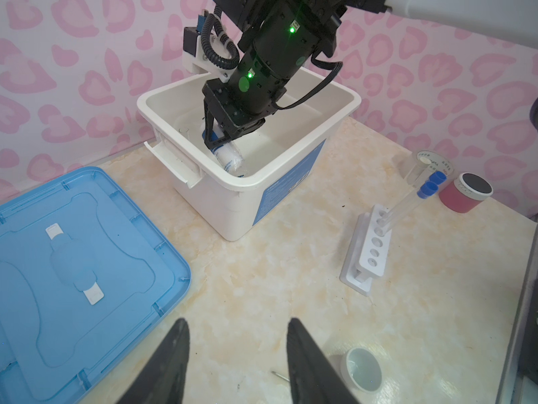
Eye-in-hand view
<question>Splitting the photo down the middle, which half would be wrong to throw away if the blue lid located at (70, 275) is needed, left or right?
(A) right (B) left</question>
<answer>B</answer>
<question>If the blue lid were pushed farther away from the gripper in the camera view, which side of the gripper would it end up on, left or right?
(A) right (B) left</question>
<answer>B</answer>
